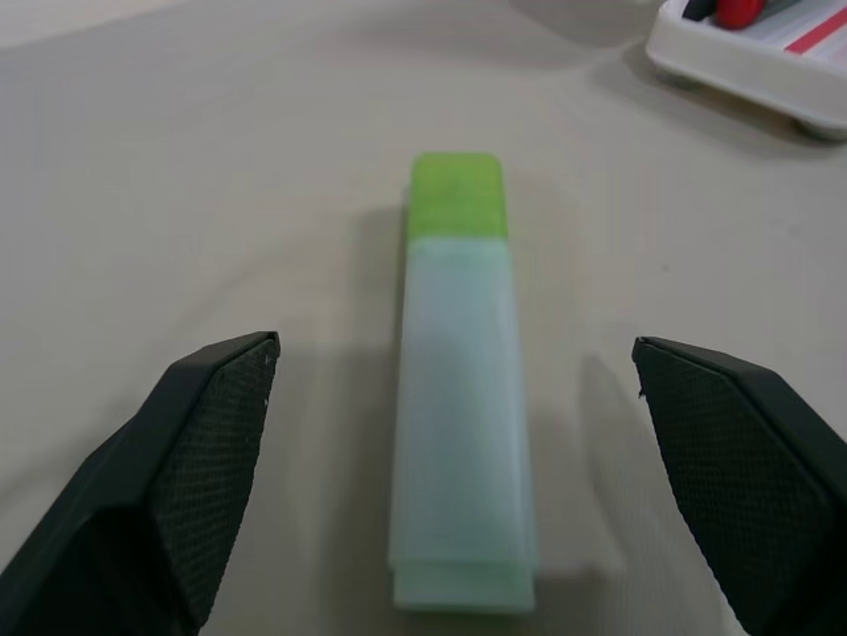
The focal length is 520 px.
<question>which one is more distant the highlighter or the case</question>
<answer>case</answer>
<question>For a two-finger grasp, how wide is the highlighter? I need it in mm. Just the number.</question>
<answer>24</answer>
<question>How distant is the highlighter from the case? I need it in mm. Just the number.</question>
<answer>162</answer>
